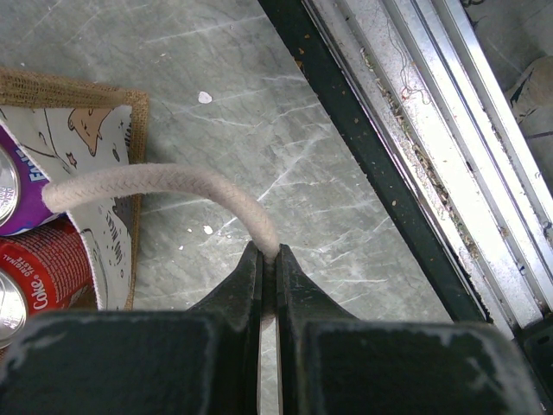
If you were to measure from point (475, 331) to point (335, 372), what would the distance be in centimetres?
1.6

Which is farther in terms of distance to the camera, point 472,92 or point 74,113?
point 472,92

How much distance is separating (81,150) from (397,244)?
24.5 cm

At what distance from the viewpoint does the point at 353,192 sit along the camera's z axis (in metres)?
0.28

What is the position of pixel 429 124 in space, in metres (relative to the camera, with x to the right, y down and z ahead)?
(0.121, -0.066, 0.264)

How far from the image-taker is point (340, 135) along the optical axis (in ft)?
0.92

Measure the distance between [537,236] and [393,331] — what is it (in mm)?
325

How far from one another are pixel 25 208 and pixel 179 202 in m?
0.12

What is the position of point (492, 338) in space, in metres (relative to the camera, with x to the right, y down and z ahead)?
(0.023, 0.014, 0.035)

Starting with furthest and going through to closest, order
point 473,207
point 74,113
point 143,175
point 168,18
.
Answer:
1. point 473,207
2. point 168,18
3. point 74,113
4. point 143,175

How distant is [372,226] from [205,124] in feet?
0.53

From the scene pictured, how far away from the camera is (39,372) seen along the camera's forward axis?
3.4 cm

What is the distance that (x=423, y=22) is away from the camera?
0.804 ft

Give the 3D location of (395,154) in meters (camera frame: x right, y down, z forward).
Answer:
(0.100, -0.046, 0.282)

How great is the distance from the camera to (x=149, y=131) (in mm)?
266

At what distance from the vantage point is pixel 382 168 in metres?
0.29

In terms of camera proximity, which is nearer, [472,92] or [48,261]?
[48,261]

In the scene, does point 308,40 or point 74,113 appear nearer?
point 74,113

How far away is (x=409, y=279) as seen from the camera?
295 mm

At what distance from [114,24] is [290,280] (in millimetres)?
250

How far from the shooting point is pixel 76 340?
35 mm

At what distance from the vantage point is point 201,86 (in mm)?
258

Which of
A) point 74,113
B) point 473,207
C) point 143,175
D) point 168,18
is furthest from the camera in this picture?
point 473,207
